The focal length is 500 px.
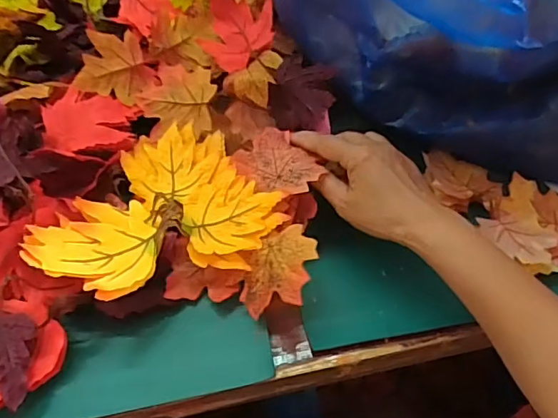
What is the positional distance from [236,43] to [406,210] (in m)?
0.283

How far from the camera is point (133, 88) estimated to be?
0.539 meters

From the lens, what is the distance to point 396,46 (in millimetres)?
438

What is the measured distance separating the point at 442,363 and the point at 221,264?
0.686m

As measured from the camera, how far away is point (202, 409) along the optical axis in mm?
396

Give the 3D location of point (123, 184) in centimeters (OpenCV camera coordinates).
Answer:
(-14.7, -2.3, 47.4)

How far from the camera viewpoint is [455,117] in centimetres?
49.0

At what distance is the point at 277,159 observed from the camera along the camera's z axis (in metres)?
0.451

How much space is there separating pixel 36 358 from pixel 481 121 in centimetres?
43.1

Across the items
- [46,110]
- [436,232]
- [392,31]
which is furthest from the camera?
[46,110]

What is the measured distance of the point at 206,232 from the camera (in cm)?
43.4

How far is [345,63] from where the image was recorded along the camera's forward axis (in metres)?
0.512

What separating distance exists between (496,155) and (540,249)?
106 millimetres

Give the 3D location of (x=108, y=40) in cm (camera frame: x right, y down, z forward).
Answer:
(-17.7, -17.5, 51.8)

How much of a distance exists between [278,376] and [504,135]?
0.987 feet

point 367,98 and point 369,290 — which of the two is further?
point 367,98

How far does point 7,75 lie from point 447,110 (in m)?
0.501

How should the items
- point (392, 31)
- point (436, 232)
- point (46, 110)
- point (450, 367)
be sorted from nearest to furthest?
1. point (436, 232)
2. point (392, 31)
3. point (46, 110)
4. point (450, 367)

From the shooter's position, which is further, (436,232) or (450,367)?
(450,367)

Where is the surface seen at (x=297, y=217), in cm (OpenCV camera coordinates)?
(1.6, 0.8, 44.9)

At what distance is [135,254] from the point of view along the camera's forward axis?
15.84 inches

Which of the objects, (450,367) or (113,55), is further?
(450,367)

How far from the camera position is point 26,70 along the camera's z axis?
59.5 centimetres
